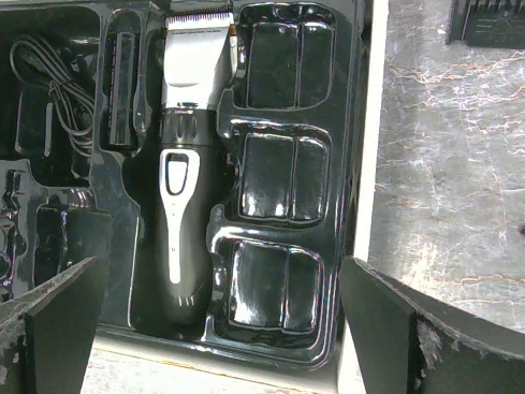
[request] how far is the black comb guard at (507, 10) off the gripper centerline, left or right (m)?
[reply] Maybe 0.151 m to the right.
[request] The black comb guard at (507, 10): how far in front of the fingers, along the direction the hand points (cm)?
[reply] Approx. 14.1 cm.
